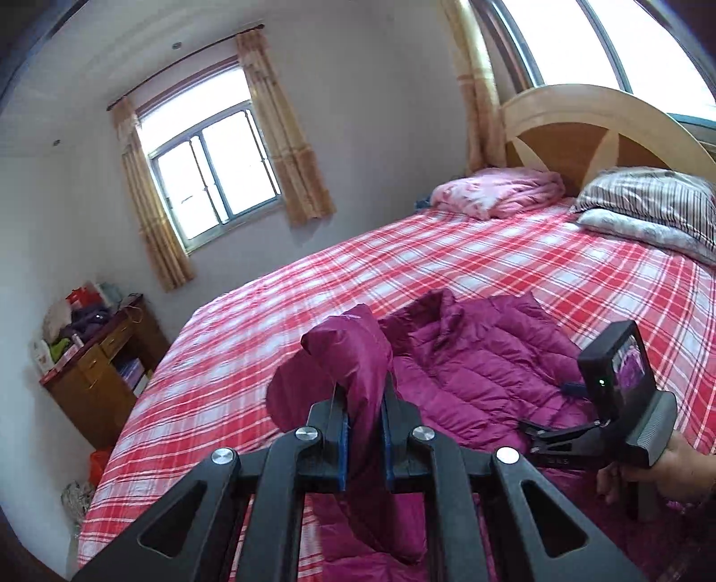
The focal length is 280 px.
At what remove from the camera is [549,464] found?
18.4 centimetres

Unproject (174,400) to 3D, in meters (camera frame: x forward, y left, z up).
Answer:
(0.561, 0.476, -0.234)

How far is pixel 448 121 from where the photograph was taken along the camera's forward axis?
5.267ft

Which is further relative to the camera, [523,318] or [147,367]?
[147,367]

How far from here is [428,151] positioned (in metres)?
2.09

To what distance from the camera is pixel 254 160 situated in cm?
193.0

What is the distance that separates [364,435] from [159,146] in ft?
8.82

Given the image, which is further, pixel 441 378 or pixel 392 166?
pixel 392 166

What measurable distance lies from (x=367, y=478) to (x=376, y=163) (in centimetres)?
233.3

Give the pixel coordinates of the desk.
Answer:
(96,358)

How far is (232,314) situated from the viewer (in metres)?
1.03

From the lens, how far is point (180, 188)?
5.992 ft

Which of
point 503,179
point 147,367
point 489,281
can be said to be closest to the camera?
point 489,281

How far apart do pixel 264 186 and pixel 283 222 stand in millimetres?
375

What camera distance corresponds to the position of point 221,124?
1.73 meters

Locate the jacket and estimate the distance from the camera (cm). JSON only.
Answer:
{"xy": [483, 358], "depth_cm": 35.3}

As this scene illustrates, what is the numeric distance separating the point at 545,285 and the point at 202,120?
2547mm

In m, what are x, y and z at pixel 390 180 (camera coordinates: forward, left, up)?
(2.128, -0.249, 1.076)

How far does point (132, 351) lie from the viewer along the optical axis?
5.419 feet
